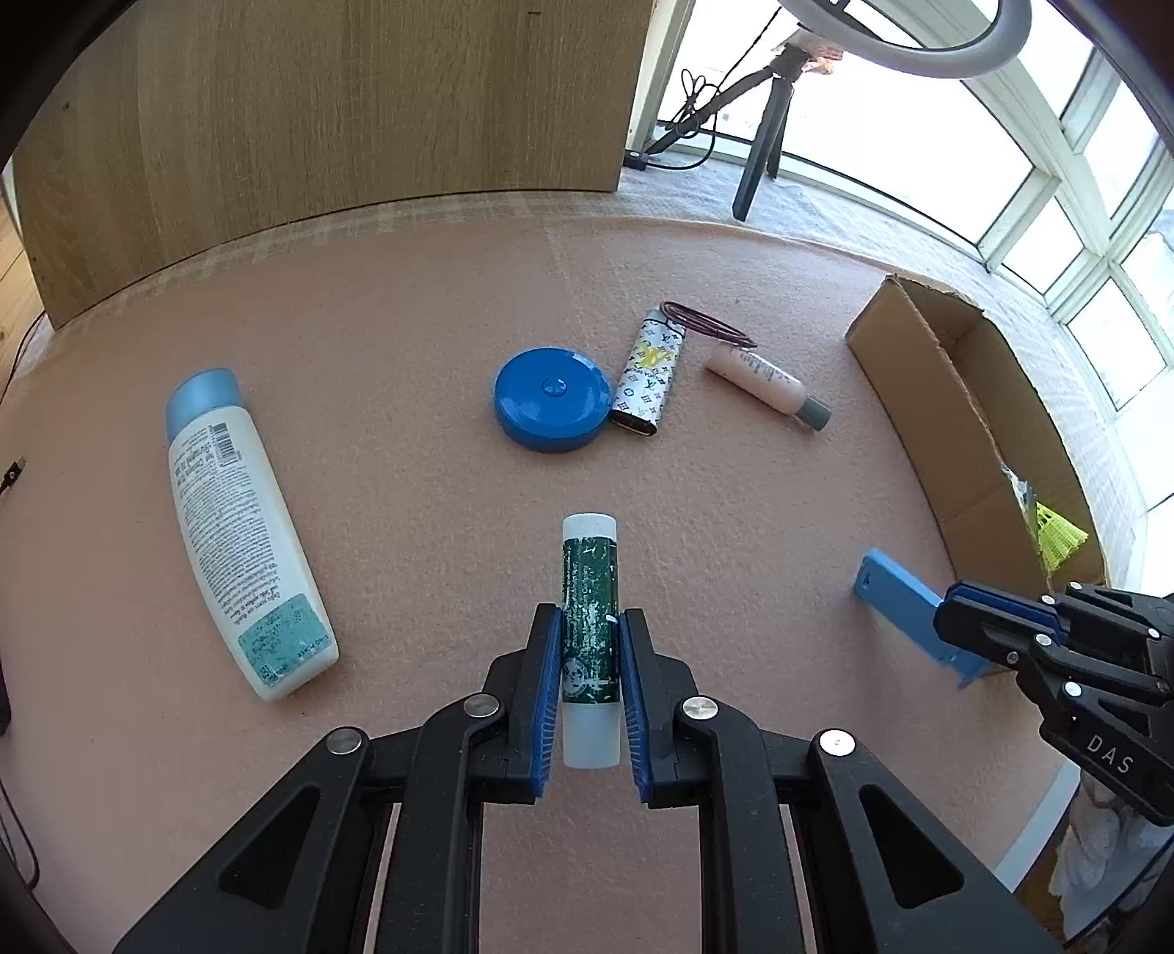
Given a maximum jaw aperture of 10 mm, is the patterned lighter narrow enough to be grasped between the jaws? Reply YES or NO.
NO
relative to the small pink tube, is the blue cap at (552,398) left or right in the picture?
Left
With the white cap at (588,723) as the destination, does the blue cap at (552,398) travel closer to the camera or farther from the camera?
Closer
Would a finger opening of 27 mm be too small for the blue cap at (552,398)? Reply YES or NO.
YES
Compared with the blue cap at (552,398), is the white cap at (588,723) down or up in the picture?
Down
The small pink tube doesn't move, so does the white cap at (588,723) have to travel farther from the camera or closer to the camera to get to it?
Farther
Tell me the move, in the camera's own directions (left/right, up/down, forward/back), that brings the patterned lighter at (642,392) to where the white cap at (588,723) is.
Left 24 mm, then down 106 mm, then back 92 mm
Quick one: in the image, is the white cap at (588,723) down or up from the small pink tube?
Down
